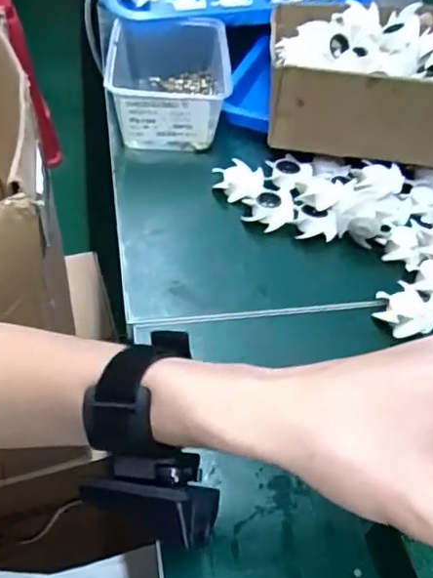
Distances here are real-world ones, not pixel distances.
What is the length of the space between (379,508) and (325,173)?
365 millimetres

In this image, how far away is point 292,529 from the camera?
32.4cm

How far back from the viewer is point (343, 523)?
12.89 inches

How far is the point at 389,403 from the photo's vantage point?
0.23 meters

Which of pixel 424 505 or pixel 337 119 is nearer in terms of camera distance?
pixel 424 505

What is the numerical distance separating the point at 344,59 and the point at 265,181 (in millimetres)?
135

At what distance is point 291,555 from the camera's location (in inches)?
12.37

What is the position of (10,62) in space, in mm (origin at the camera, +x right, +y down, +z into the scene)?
(-245, -266, 720)

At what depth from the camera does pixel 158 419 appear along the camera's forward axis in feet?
0.85

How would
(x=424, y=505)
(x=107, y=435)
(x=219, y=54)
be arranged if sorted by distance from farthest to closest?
(x=219, y=54), (x=107, y=435), (x=424, y=505)

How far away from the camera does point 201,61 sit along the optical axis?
0.67 m

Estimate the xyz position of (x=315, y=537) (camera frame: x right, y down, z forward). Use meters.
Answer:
(0.056, 0.139, 0.321)

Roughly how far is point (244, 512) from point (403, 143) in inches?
13.31

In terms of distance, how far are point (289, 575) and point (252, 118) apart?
1.439 ft

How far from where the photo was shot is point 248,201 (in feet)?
1.69

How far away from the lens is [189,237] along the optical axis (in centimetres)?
50.0

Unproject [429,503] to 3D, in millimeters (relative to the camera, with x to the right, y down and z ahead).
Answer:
(79, 80, 215)

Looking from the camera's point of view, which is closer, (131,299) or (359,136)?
(131,299)

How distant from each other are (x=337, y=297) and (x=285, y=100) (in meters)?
0.17

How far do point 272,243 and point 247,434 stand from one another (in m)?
0.27

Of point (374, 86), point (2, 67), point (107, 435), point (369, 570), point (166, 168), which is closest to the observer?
point (107, 435)

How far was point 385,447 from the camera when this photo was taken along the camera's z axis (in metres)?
0.22

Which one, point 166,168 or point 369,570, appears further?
point 166,168
